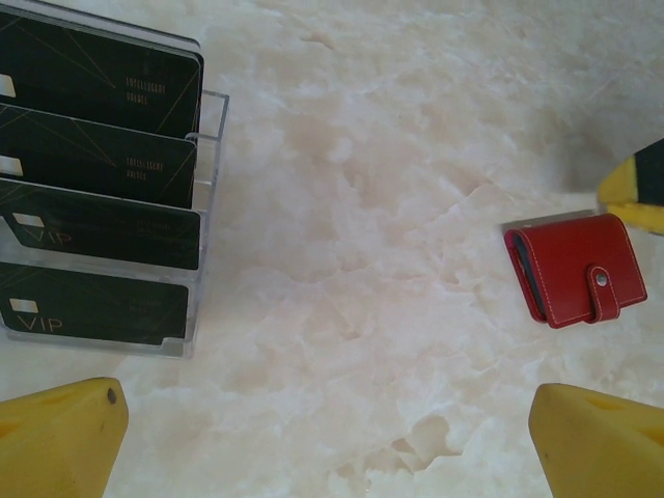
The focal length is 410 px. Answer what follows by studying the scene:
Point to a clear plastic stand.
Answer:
[212, 125]

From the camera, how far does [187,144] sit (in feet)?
0.55

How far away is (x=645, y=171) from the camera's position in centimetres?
28.0

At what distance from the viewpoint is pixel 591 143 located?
1.261 feet

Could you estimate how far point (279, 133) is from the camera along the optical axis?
29.4cm

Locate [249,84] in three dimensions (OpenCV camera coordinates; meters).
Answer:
(-0.056, -0.124, 0.301)

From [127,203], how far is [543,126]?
36.3 centimetres

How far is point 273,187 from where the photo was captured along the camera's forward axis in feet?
0.91

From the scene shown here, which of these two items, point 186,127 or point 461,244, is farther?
point 461,244

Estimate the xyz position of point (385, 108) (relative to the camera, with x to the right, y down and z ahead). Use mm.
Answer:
(49, -116, 329)

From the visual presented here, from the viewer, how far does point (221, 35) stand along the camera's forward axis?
1.018 feet

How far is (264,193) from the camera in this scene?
0.27 metres

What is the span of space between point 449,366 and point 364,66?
246 millimetres

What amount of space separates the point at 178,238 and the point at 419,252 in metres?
0.17

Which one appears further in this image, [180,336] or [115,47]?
[180,336]

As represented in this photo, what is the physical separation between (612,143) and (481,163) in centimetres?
16.3

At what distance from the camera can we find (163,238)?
0.628ft

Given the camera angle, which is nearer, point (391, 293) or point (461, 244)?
point (391, 293)
